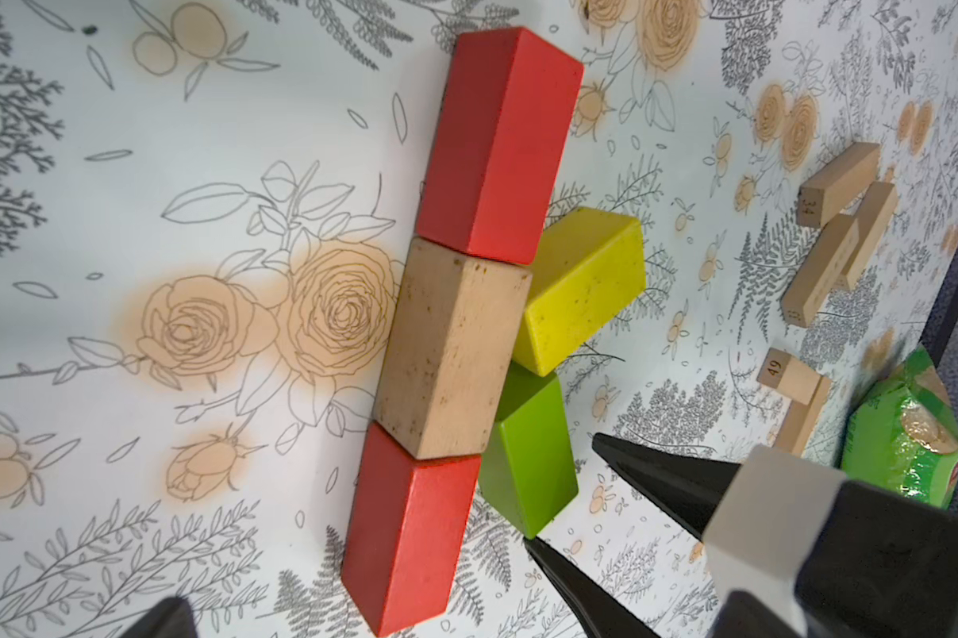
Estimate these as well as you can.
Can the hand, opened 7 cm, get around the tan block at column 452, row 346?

Yep

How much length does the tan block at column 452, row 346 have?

5.9 cm

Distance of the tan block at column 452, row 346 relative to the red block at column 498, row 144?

5.5 cm

